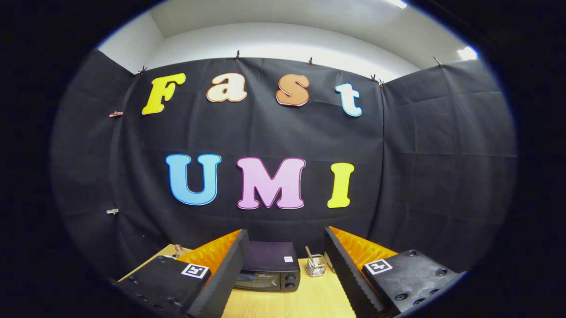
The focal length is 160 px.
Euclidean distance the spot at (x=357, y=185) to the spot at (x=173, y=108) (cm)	123.9
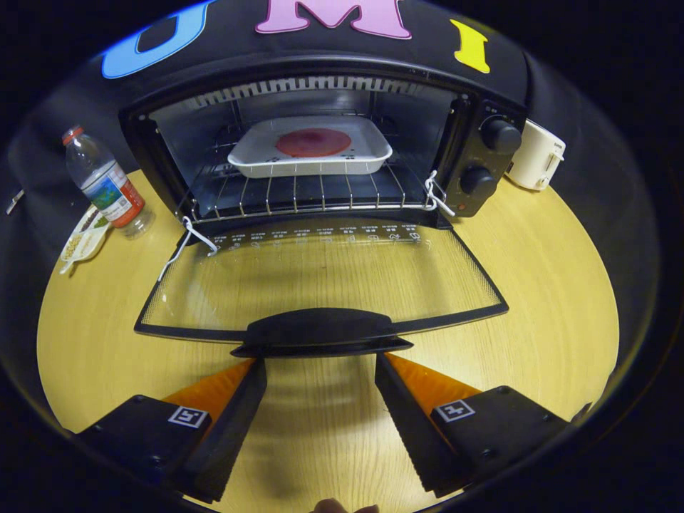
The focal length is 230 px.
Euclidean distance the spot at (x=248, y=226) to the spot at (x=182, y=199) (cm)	7.7
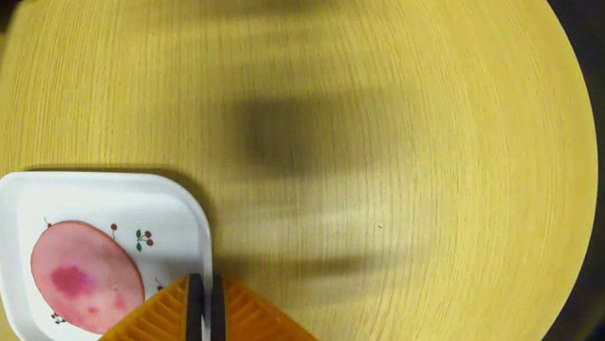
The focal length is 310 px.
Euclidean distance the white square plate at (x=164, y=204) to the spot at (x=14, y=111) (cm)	14.2
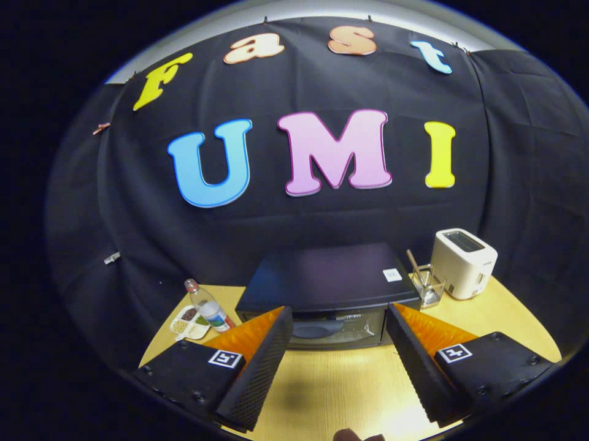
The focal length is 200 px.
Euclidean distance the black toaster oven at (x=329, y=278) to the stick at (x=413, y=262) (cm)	28.5
